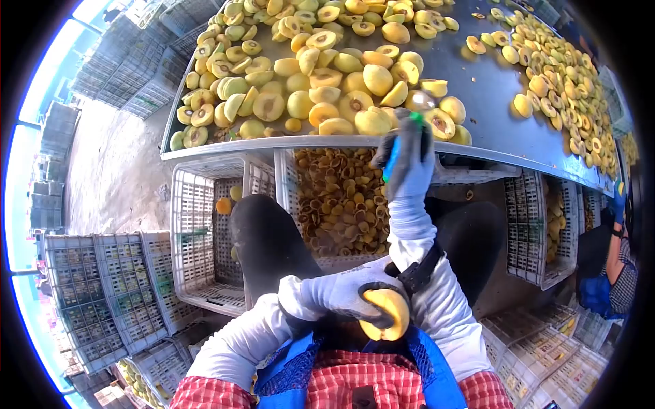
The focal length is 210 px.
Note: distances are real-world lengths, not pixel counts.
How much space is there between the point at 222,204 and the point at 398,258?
82.7 centimetres

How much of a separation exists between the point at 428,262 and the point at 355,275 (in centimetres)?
9.9

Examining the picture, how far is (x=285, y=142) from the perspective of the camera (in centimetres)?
38.2

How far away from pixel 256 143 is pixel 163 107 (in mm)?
1359

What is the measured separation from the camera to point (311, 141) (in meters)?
0.367

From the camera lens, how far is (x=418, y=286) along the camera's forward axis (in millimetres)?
240

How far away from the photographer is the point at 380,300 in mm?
225

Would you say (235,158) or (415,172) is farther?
(235,158)

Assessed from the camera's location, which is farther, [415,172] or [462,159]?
[462,159]

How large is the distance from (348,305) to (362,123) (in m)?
0.307

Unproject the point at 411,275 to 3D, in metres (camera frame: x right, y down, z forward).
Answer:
(0.110, 0.082, 0.243)

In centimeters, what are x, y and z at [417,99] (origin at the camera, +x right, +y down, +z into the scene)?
(11.0, -13.4, 20.5)

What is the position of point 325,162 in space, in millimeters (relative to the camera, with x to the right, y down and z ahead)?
(1, -159, 671)

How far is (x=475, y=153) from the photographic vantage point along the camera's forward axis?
31.9 cm

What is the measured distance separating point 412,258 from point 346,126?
257mm

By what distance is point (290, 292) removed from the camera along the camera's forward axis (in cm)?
27.3

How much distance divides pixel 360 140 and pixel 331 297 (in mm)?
265

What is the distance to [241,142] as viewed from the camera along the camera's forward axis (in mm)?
407

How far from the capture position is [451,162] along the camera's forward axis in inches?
26.00

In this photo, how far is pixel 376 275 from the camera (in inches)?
10.32

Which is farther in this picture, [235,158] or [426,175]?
[235,158]
